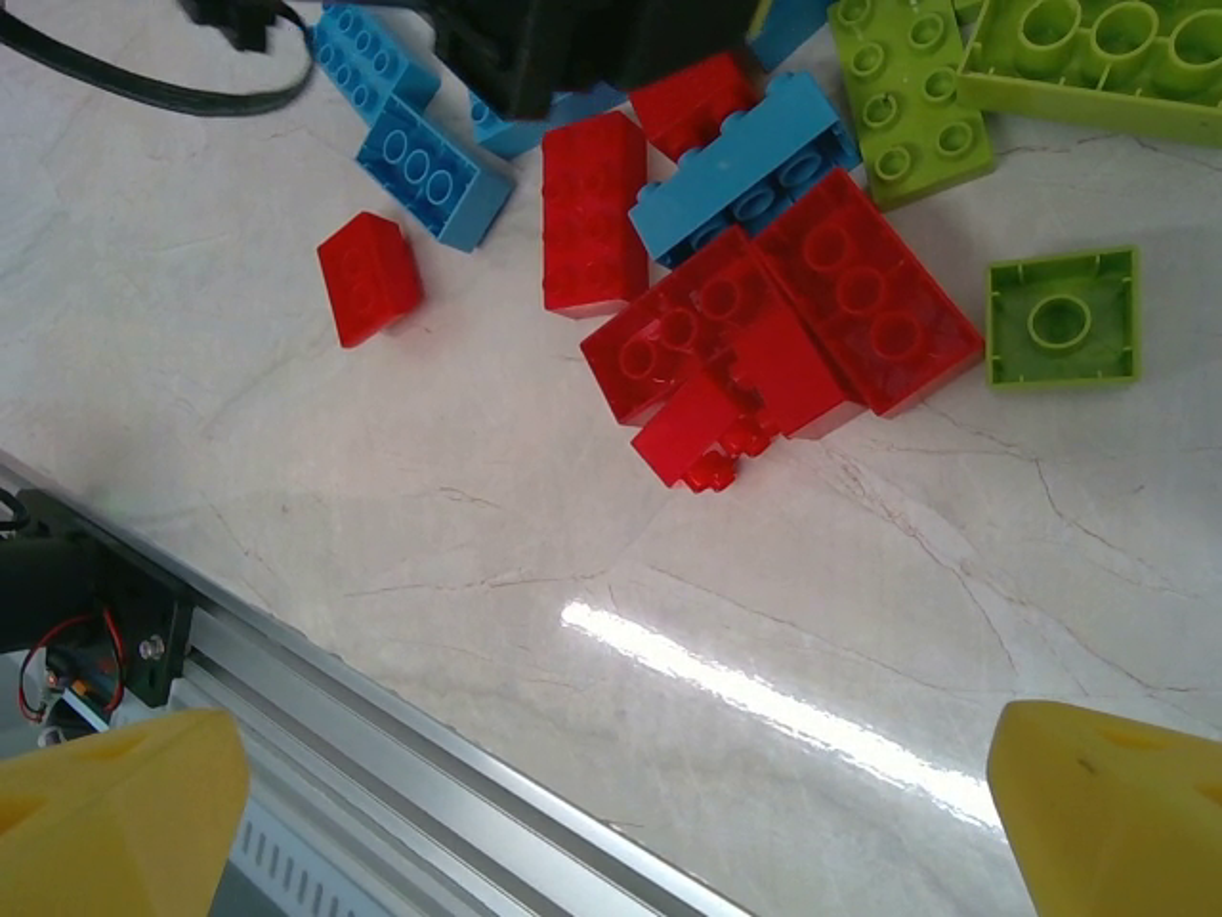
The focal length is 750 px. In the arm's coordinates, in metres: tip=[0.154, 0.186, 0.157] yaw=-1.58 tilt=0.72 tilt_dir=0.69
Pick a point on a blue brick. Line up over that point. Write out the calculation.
Blue brick: at (774, 148)
Spot straight below the gripper: (862, 605)
Error right in the picture ≈ -0.011 m
Error up in the picture ≈ 0.129 m
Picture right, in the arm's axes = (cos(yaw), sin(yaw)) = (cos(-1.58), sin(-1.58)) = (-0.009, -1.000)
Picture up, in the arm's axes = (-sin(yaw), cos(yaw)) = (1.000, -0.009)
Move = error right × picture right + error up × picture up = -0.011 × (-0.009, -1.000) + 0.129 × (1.000, -0.009) = (0.129, 0.010) m
Target = tip + move = (0.154, 0.186) + (0.129, 0.010) = (0.283, 0.196) m
Length of the move = √(0.129² + 0.010²) = 0.129 m
Lined up before the move (within 0.02 m)? 0.129 ≥ 0.02, so no
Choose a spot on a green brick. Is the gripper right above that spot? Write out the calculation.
Green brick: at (1062, 314)
Spot straight below the gripper: (862, 605)
Error right in the picture ≈ 0.055 m
Error up in the picture ≈ 0.077 m
Picture right, in the arm's axes = (cos(yaw), sin(yaw)) = (cos(-1.58), sin(-1.58)) = (-0.009, -1.000)
Picture up, in the arm's axes = (-sin(yaw), cos(yaw)) = (1.000, -0.009)
Move = error right × picture right + error up × picture up = 0.055 × (-0.009, -1.000) + 0.077 × (1.000, -0.009) = (0.077, -0.056) m
Target = tip + move = (0.154, 0.186) + (0.077, -0.056) = (0.231, 0.130) m
Length of the move = √(0.077² + (-0.056)²) = 0.095 m
Lined up (within 0.02 m)? 0.095 ≥ 0.02, so no
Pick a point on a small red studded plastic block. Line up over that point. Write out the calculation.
Small red studded plastic block: at (371, 276)
Spot straight below the gripper: (862, 605)
Error right in the picture ≈ -0.181 m
Error up in the picture ≈ 0.125 m
Picture right, in the arm's axes = (cos(yaw), sin(yaw)) = (cos(-1.58), sin(-1.58)) = (-0.009, -1.000)
Picture up, in the arm's axes = (-sin(yaw), cos(yaw)) = (1.000, -0.009)
Move = error right × picture right + error up × picture up = -0.181 × (-0.009, -1.000) + 0.125 × (1.000, -0.009) = (0.127, 0.180) m
Target = tip + move = (0.154, 0.186) + (0.127, 0.180) = (0.281, 0.366) m
Length of the move = √(0.127² + 0.180²) = 0.220 m
Lined up before the move (within 0.02 m)? 0.220 ≥ 0.02, so no
